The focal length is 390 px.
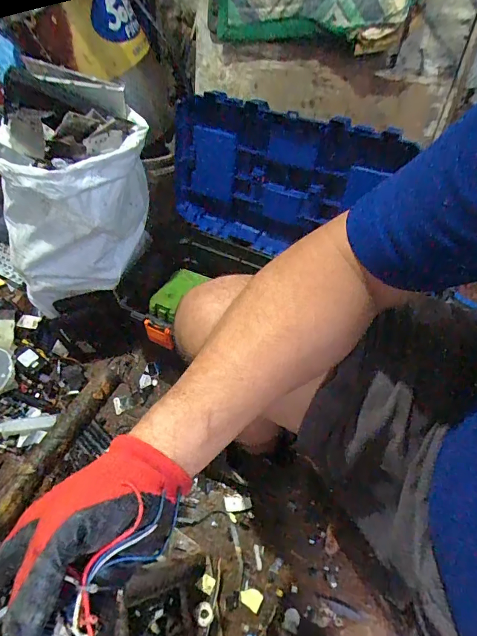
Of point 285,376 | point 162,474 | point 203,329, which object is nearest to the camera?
point 162,474

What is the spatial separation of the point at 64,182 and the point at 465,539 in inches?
25.62

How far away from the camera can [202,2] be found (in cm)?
71.2

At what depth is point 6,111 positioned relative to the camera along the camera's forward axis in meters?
0.69

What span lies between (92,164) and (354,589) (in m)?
0.83

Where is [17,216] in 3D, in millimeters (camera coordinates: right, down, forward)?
(-411, -188, 717)

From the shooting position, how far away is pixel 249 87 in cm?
76.4

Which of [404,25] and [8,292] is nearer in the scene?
[404,25]

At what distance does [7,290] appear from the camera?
1029 mm

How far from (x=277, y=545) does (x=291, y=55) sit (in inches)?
33.99

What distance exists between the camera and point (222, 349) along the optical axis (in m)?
0.31

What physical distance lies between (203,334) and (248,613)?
1.801 feet

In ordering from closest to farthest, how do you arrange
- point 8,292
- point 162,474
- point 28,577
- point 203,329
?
point 28,577, point 162,474, point 203,329, point 8,292

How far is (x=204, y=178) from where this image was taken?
84.1 cm

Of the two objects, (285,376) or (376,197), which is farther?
(376,197)

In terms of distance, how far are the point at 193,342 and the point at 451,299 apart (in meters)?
0.23

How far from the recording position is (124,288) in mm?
815

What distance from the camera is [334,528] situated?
72.5 cm

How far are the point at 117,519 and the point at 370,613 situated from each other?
0.63 m

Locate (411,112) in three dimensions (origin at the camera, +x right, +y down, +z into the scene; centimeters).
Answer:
(30.3, -36.1, 70.5)

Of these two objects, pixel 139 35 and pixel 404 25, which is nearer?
pixel 404 25

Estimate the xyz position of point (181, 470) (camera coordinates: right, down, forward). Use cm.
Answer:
(-4.2, 11.2, 28.7)

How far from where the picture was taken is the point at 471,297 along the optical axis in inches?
12.53
